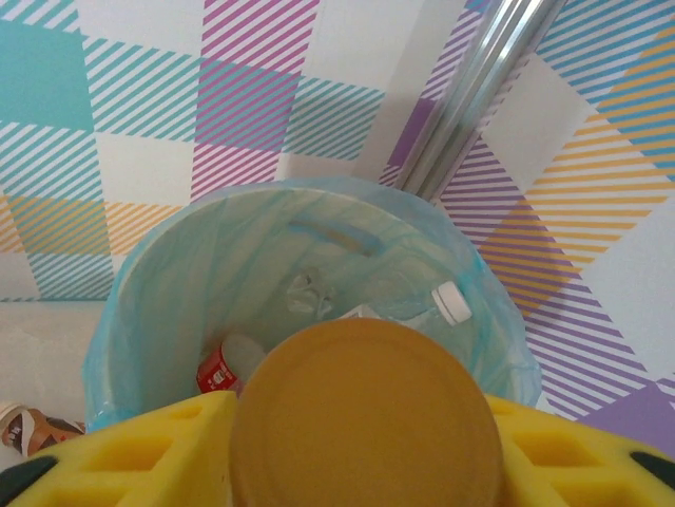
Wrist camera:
To increase the gap between the red-label bottle at (219, 368) and the upright orange bottle at (364, 424) by moving only the red-label bottle at (219, 368), do I sweep it left or right in the image? left
Would the red-label bottle at (219, 368) need a longer hook than the upright orange bottle at (364, 424) to pull it in to the camera? yes
If the two objects were slid sideways until they lined up along the camera's line of sight, which would block the other from view, the upright orange bottle at (364, 424) or the red-label bottle at (219, 368)? the upright orange bottle
Would turning the camera to the right make the bin at (159, 306) drift toward the edge of the frame? yes
If the red-label bottle at (219, 368) slides left in the image, does the sideways gap between it and the upright orange bottle at (364, 424) get smaller? no
I want a half-size crop that includes the part of the bin at (159, 306). Which half do I discard, left or right? right
